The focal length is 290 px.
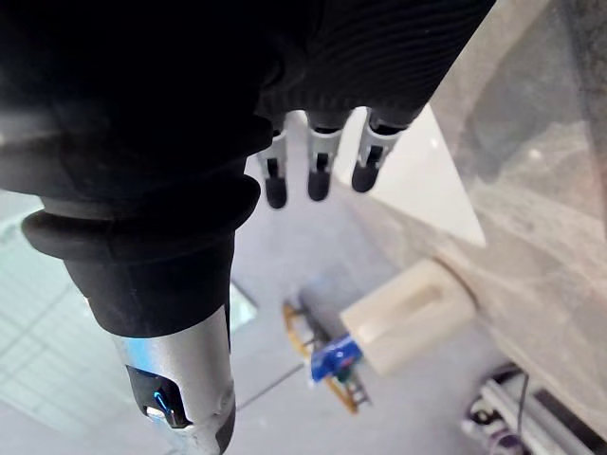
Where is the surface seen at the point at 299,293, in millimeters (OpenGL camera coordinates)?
(7, -125, -695)

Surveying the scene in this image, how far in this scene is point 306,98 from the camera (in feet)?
0.316

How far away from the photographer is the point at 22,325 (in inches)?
25.37

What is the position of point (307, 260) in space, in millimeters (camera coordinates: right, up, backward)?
(26, -44, -668)

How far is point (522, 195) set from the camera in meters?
0.172

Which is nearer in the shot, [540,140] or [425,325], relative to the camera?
[540,140]

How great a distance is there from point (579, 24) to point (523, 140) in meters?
0.057

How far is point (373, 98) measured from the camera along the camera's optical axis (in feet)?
0.329

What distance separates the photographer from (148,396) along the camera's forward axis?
12.3cm

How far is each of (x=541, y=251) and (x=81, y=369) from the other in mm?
905

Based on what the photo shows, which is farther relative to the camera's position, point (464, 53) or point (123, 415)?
point (123, 415)

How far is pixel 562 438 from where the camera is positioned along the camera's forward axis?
64.9 cm

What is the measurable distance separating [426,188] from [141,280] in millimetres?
262

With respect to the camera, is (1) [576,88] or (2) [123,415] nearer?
(1) [576,88]

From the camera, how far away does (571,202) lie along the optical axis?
0.145m

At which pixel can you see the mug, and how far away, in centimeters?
[408, 318], 32.1 centimeters

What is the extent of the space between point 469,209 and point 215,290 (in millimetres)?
213

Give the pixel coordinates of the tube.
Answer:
(332,360)

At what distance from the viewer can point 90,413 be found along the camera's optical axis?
0.737 meters
